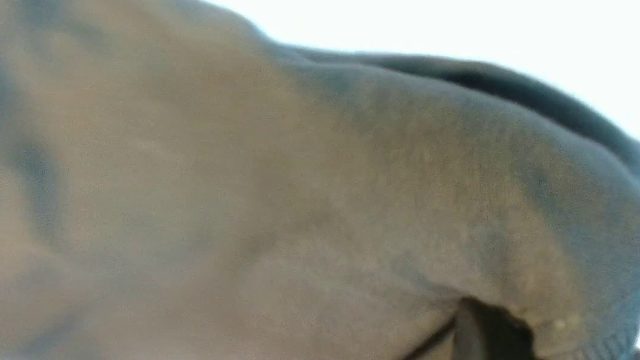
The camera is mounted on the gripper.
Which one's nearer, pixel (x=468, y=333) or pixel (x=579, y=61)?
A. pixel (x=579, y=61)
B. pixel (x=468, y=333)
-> B.
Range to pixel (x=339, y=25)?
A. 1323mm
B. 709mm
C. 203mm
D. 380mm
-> C.
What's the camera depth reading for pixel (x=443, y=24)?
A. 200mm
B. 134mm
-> A.
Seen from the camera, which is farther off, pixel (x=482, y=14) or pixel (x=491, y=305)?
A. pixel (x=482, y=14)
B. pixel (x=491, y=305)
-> A.
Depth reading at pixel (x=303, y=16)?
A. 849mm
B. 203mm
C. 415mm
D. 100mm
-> B.
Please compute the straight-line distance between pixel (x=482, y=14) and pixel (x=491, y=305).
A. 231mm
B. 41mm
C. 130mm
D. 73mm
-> C.
